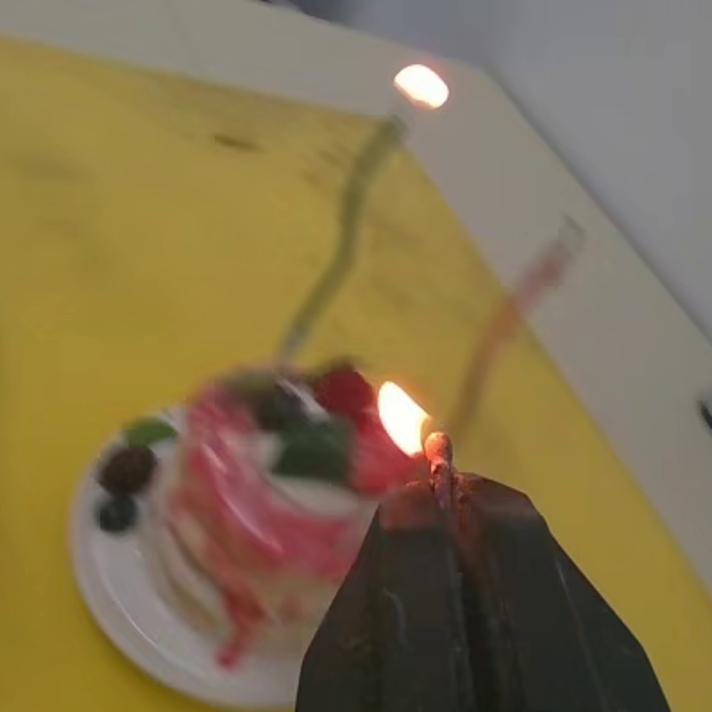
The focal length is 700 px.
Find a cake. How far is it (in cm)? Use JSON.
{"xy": [285, 464], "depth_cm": 19.7}
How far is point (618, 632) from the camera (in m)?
0.067
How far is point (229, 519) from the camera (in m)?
0.194
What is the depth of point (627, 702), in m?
0.061
